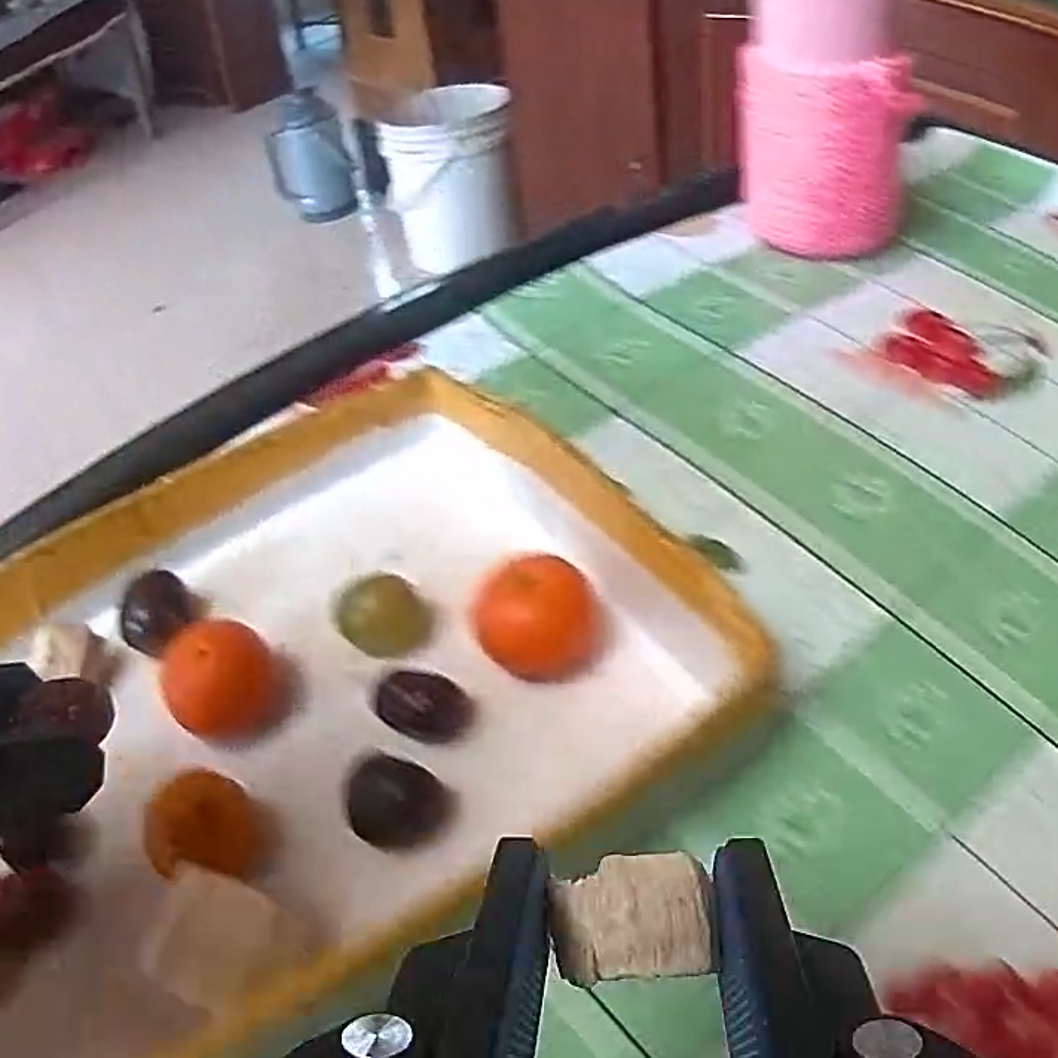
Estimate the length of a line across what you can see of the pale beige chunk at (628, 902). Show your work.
Real size ≈ 1.7 cm
Edges: (624, 855), (637, 981)
Size in pixels = √((637 - 624)² + (981 - 855)²) = 127 px
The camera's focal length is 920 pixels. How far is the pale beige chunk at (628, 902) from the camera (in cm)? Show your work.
Depth = focal length · real size / size in pixels = 920 · 1.7 / 127 = 12.3 cm
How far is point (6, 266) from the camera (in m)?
2.312
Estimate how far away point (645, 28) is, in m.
1.180
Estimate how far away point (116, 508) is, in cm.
27.1
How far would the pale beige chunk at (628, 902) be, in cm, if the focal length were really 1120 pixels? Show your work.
Depth = focal length · real size / size in pixels = 1120 · 1.7 / 127 = 15.0 cm
